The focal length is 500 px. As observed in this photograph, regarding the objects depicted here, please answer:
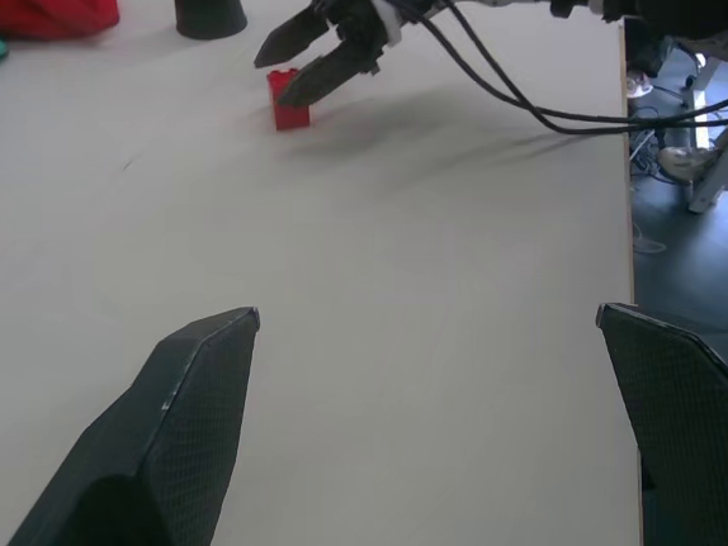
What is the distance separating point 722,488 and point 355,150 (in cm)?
36.1

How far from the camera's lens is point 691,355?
0.231 ft

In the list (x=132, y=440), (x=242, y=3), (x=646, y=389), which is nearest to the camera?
(x=132, y=440)

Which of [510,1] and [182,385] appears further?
[510,1]

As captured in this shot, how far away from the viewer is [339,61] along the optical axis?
0.38 meters

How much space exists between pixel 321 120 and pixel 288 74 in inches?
1.78

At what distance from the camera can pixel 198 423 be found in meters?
0.07

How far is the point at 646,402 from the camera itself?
0.09m

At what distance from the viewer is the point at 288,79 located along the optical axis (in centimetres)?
40.3

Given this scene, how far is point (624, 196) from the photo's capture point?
362mm

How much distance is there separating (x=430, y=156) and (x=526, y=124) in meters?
0.09

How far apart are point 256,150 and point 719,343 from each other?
1.244 ft

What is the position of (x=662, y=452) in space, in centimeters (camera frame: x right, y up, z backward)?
(4.9, -3.0, -7.9)

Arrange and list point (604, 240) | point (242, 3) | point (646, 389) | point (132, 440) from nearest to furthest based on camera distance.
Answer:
point (132, 440) → point (646, 389) → point (604, 240) → point (242, 3)

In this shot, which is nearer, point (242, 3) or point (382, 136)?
point (382, 136)

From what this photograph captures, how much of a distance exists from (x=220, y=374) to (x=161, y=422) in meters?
0.02

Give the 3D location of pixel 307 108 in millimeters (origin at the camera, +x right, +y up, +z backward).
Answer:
(-46, 136, -416)

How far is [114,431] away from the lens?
61 mm

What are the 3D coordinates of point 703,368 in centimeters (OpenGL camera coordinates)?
(4.8, -1.3, -6.8)

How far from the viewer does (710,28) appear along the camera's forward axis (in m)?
0.31

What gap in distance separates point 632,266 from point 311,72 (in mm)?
270

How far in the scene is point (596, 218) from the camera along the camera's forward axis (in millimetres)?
348
